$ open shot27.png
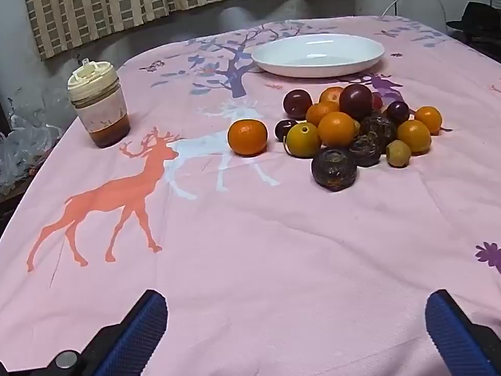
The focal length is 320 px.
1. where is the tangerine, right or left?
Right.
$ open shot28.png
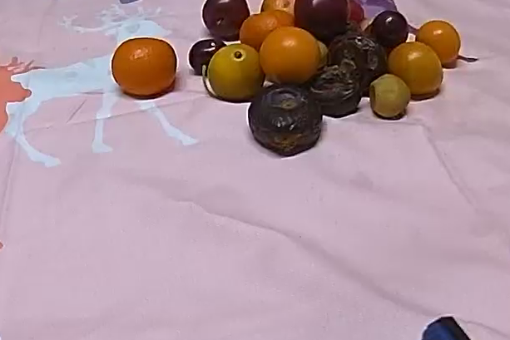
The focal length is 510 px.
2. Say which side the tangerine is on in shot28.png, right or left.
Left.
